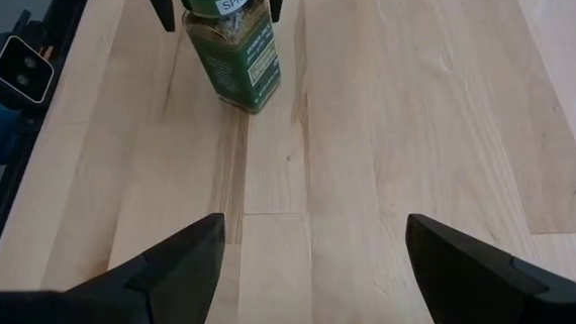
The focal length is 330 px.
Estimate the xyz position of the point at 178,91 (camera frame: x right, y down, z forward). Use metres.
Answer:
(-0.095, -0.061, 0.284)

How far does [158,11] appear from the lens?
0.190 meters

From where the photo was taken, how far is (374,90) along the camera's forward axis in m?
0.266

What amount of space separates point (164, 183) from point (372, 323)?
6.82 inches

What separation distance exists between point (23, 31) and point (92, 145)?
0.394 ft

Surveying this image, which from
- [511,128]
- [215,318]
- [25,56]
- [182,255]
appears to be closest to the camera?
[182,255]

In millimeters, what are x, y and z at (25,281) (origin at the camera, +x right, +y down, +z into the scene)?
(-183, 83, 223)

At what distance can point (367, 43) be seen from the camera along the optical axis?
28.7cm

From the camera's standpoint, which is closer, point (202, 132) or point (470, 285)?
point (470, 285)

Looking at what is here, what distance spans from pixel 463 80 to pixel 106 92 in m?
0.303

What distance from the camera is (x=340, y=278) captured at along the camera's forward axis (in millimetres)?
206

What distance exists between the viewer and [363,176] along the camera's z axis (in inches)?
9.23

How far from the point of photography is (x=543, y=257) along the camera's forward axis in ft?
0.658

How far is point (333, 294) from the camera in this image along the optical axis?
202 mm

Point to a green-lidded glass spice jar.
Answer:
(230,46)

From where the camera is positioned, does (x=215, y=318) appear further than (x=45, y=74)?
No

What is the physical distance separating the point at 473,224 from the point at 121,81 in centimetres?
30.5

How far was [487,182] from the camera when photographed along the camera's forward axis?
0.224 metres
